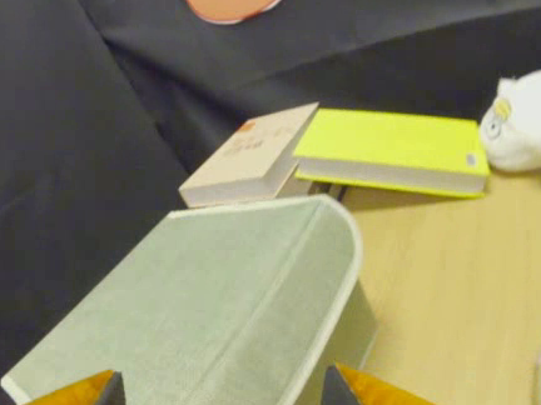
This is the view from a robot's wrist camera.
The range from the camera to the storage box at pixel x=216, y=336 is 22.2cm.
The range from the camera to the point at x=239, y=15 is 80.9cm.
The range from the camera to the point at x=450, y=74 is 68.7cm.
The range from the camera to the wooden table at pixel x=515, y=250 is 37.0cm.
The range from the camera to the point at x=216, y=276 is 28.0cm.
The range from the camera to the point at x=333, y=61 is 78.8cm.
